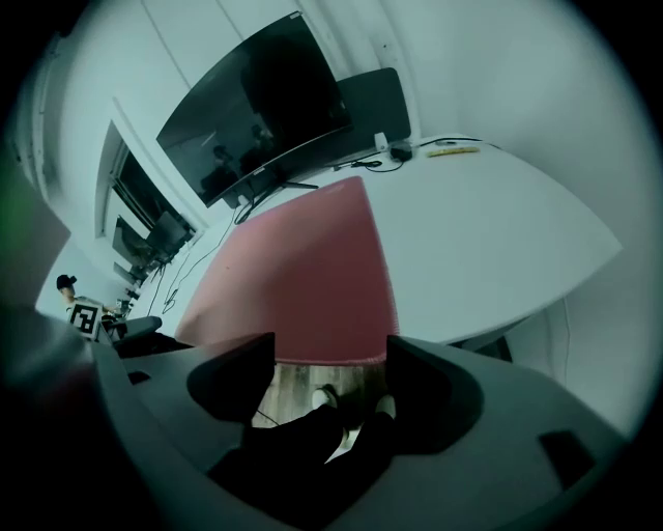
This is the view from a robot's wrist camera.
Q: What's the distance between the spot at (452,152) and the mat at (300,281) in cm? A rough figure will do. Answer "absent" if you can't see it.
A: 47 cm
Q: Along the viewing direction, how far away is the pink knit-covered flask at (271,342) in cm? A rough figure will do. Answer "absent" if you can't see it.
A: absent
